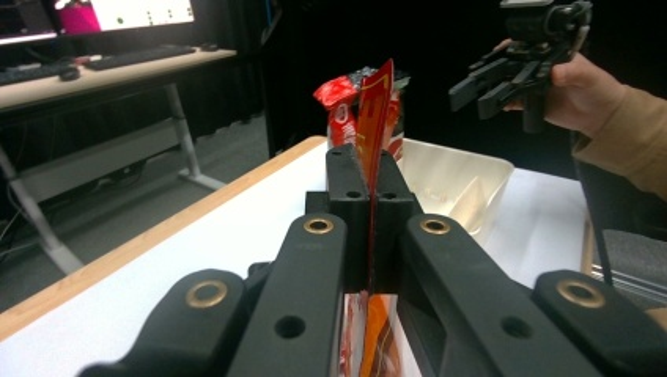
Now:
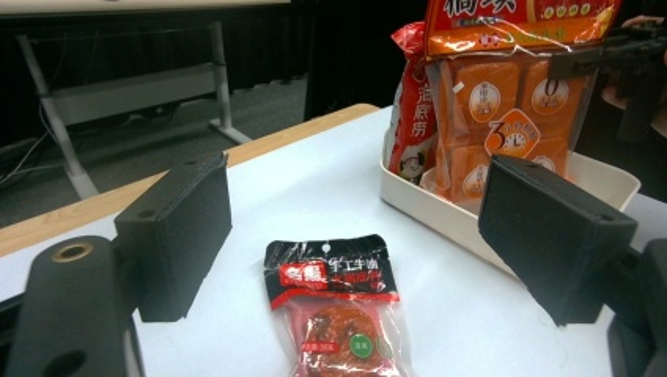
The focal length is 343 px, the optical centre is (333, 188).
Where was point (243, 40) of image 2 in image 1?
[197, 90]
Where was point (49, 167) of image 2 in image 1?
[24, 246]
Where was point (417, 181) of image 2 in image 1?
hidden
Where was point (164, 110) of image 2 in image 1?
[131, 170]
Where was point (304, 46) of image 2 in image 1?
[257, 85]
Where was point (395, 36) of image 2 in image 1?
[317, 93]
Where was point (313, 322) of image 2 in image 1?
hidden
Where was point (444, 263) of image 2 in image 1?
hidden
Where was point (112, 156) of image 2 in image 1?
[87, 223]
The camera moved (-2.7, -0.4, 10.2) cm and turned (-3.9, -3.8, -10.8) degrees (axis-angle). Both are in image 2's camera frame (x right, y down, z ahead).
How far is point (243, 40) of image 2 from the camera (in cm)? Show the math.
In image 1: (197, 90)
Lens distortion: small
Corrected for the turn = (197, 90) rotated by (3.9, 3.8, 10.8) degrees = (242, 45)
Disparity in y = 45 - 40 = 5 px, too small to triangulate
Depth: about 230.3 cm
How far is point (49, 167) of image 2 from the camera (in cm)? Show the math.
In image 1: (24, 246)
Lens distortion: small
Corrected for the turn = (24, 246) rotated by (3.9, 3.8, 10.8) degrees = (61, 167)
Disparity in x = 61 - 49 = 12 px
Pixels from centre = 61 - 333 = -272 px
Depth = (focal length * move right - pixels from centre * move ahead) / disparity = (343 * (-2.7) - (-272) * 10.2) / 12 = (-926.1 - (-2774.4)) / 12 = 1848.3 / 12 = 154.0 cm
